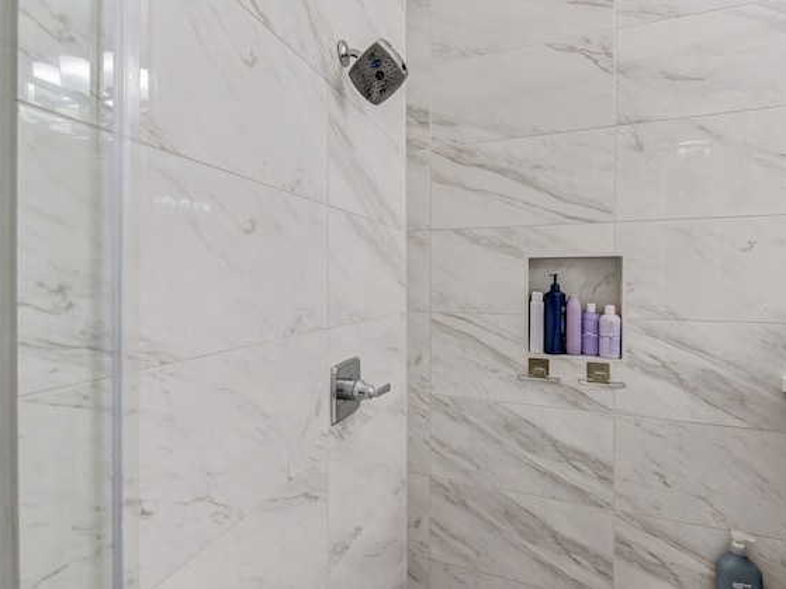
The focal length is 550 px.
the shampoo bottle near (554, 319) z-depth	1.73 m
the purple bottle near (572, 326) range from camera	1.71 m
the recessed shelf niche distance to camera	1.75 m
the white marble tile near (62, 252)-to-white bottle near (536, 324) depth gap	1.07 m
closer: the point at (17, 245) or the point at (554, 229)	the point at (17, 245)
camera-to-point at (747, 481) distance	1.57 m
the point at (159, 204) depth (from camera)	0.89 m
